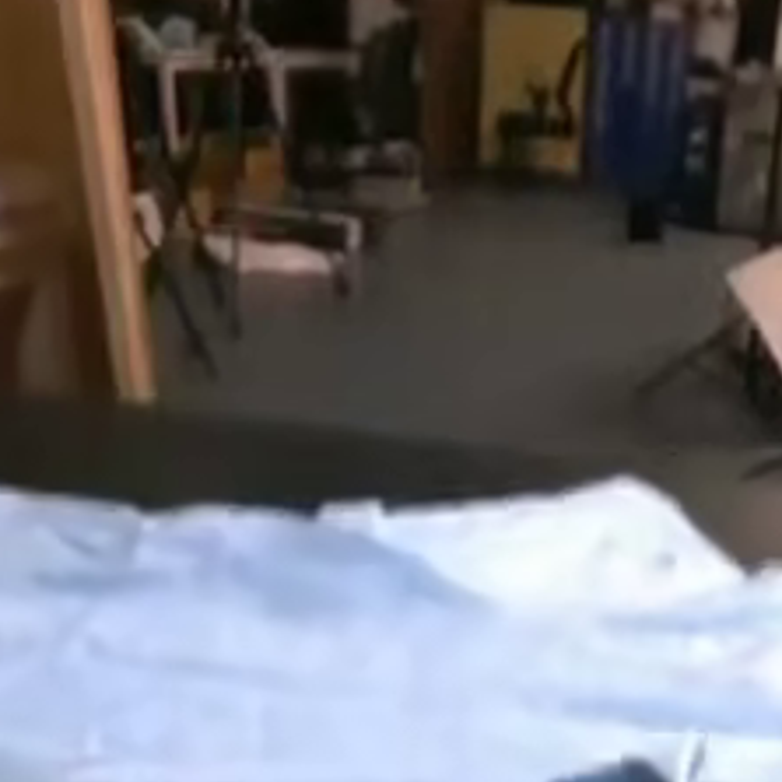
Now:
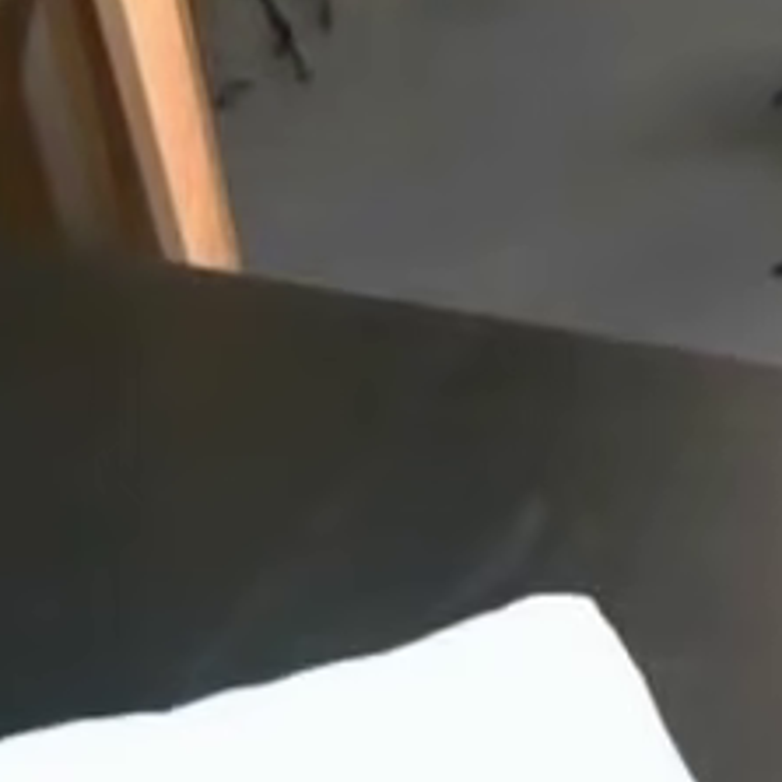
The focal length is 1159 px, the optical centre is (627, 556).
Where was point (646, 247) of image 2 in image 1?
hidden
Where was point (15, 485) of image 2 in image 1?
[135, 502]
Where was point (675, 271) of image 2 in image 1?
hidden
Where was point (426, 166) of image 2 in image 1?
hidden
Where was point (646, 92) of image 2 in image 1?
[523, 386]
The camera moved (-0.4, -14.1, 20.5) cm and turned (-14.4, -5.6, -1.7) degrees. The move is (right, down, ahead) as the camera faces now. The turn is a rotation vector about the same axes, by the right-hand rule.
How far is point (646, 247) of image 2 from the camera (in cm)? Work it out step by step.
Match in image 1: hidden, so can't triangulate
Estimated depth ~ 226.0 cm
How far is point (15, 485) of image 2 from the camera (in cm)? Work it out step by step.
Match in image 1: (135, 502)
Lens distortion: small
Corrected for the turn = (135, 502) rotated by (14.4, 5.6, 1.7) degrees = (252, 194)
Disparity in y = 194 - 485 = -291 px
Pixels from centre = 194 - 556 = -362 px
Depth = (focal length * move down - pixels from centre * move ahead) / disparity = (1159 * (-14.1) - (-362) * 20.5) / (-291) = (-16341.9 - (-7421)) / (-291) = -8920.9 / (-291) = 30.7 cm
